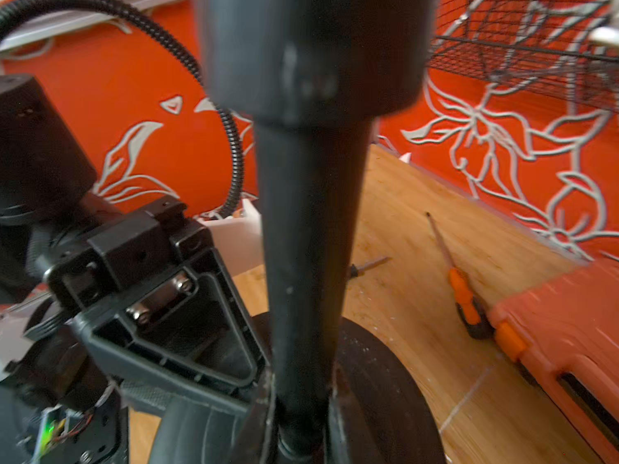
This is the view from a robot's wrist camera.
Do you need to move left to be aligned with the orange case seen at (601, 327)? (Y/N) -> N
Where is the orange screwdriver seen at (472, 314) left-right relative to the gripper fingers, and how far? -> right by 9.3 in
How far does the hand need to go straight ahead to be even with the orange screwdriver seen at (472, 314)? -> 9.2 in
Approach-axis distance from fingertips to the orange case seen at (601, 327), please. -> 7.1 in
